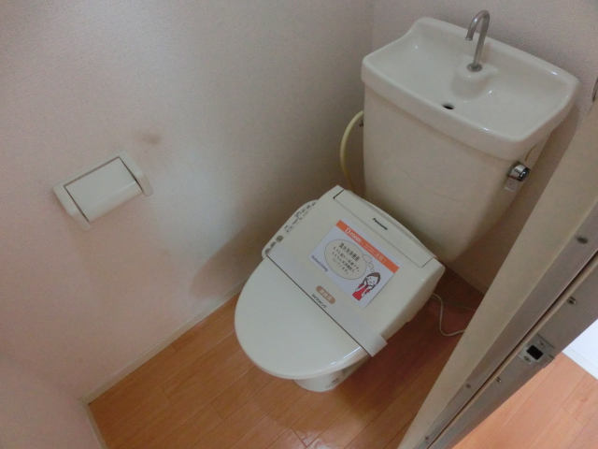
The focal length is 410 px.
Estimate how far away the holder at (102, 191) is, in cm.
87.8
